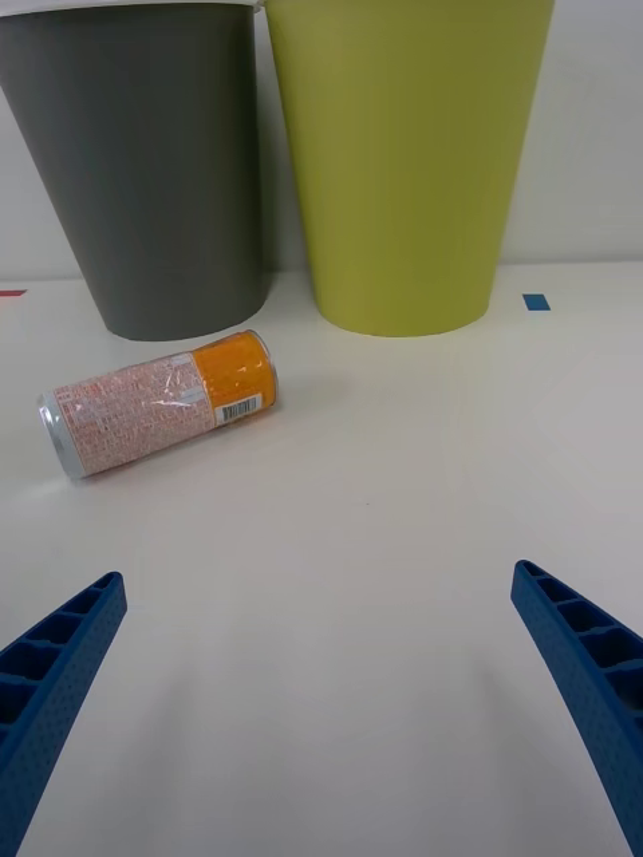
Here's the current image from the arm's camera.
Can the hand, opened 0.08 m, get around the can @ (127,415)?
Yes
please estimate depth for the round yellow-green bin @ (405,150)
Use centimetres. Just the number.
34.3
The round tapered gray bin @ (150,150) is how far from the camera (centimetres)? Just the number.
36.2
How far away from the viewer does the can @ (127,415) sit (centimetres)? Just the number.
29.0
